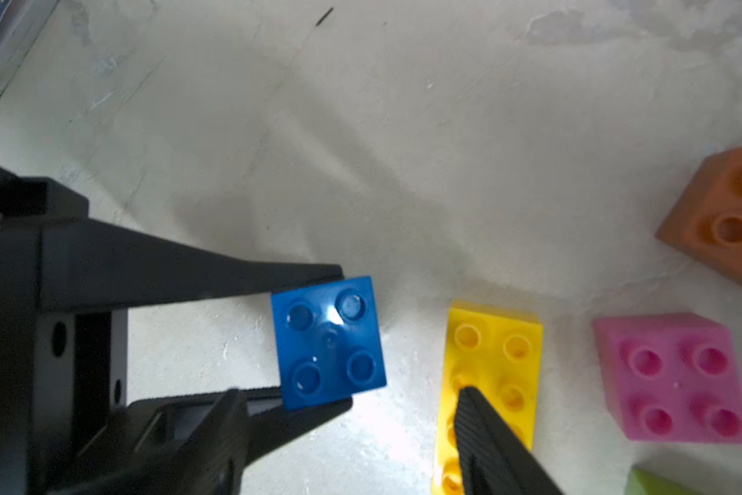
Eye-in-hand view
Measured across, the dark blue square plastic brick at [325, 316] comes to 3.1 centimeters.
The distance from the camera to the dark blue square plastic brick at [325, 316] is 11.8 centimeters.
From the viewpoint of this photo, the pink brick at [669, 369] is 11.8 centimeters away.
